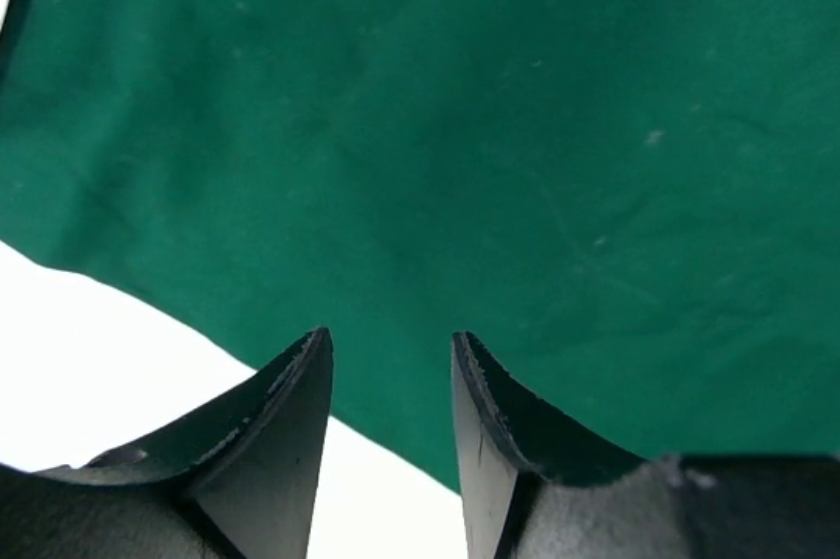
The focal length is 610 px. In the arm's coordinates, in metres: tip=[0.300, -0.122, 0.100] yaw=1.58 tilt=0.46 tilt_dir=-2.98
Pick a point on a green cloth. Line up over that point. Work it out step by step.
Green cloth: at (593, 132)
Where the gripper would land: (419, 224)
Gap right in the image ≈ 0.059 m
Gap up in the image ≈ 0.034 m
Image right, in the arm's axes = (cos(yaw), sin(yaw)) = (cos(1.58), sin(1.58)) = (-0.009, 1.000)
Image up, in the arm's axes = (-sin(yaw), cos(yaw)) = (-1.000, -0.009)
Move = gap right × image right + gap up × image up = 0.059 × (-0.009, 1.000) + 0.034 × (-1.000, -0.009) = (-0.035, 0.059) m
New position = tip + move = (0.300, -0.122) + (-0.035, 0.059) = (0.265, -0.063) m
Length of the move = √((-0.035)² + 0.059²) = 0.069 m
Already lined up (within 0.02 m)? 0.069 ≥ 0.02, so no
